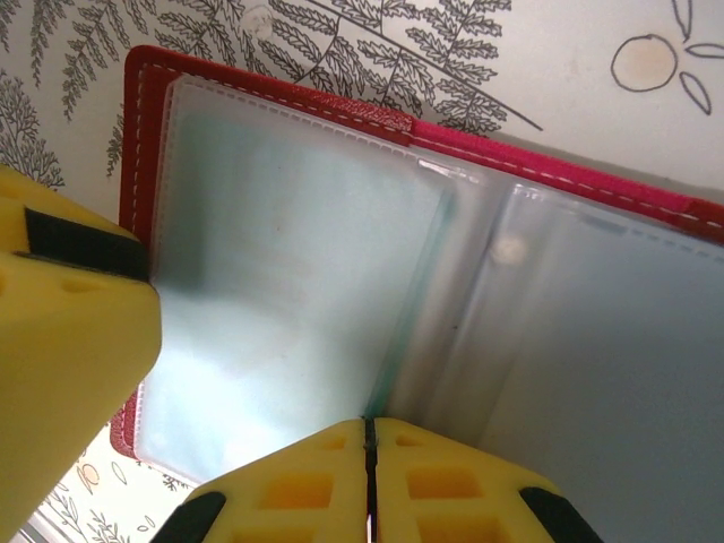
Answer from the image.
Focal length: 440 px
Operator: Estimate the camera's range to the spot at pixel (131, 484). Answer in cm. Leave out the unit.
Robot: 13.6
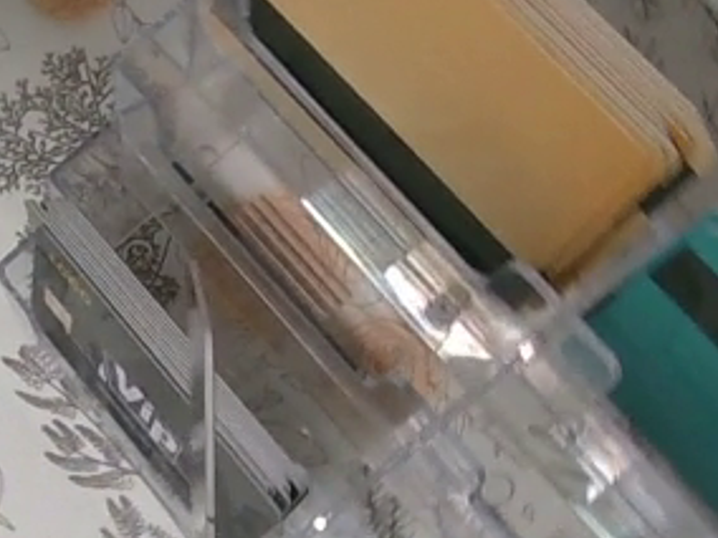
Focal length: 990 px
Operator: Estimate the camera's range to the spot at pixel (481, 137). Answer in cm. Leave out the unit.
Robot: 17.8
